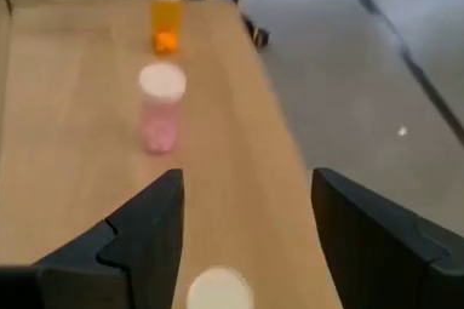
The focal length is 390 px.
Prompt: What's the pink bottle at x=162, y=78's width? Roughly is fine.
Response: 2 cm

